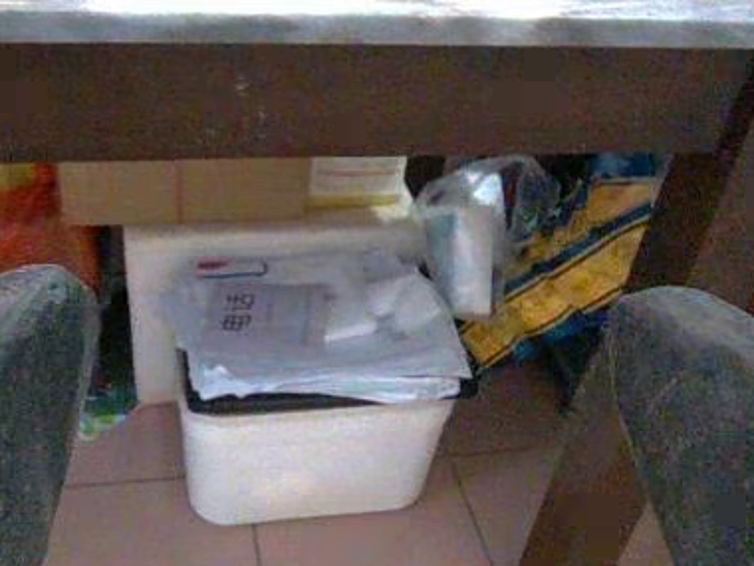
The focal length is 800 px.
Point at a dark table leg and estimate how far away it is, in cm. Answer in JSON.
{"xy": [727, 201], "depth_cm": 52.5}
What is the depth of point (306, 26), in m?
0.384
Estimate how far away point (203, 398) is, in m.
0.810
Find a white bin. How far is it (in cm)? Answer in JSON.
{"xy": [356, 459], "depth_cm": 90.8}
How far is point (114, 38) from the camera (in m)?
0.371
